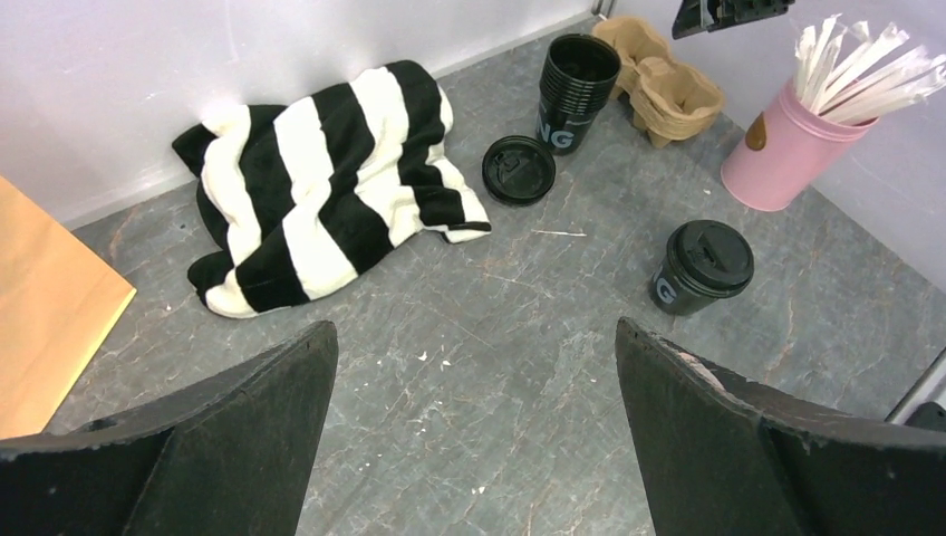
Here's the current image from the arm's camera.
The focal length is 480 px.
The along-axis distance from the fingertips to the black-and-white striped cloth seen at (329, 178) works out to 13.2in.
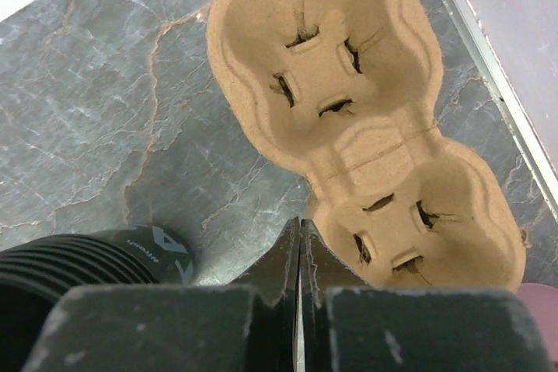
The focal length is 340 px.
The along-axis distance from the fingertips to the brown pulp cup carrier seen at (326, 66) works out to 4.1in.
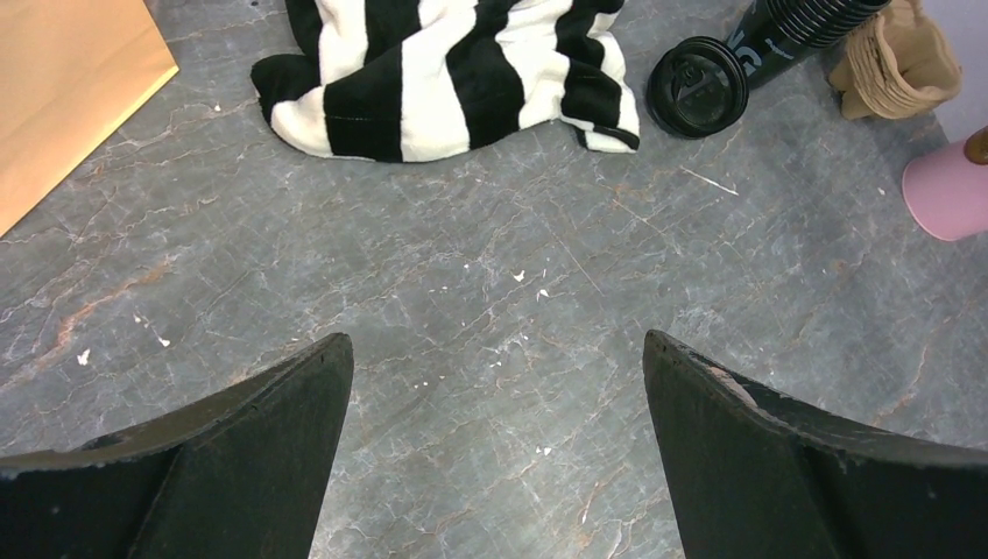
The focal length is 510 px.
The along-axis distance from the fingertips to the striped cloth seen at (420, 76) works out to 11.0in.
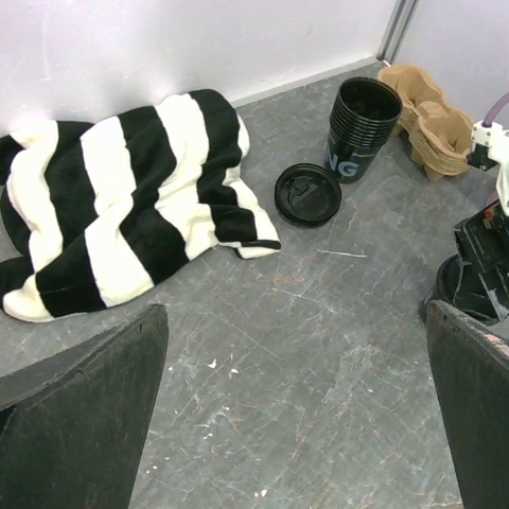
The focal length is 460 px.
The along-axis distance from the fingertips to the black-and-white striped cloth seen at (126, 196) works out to 12.4in.
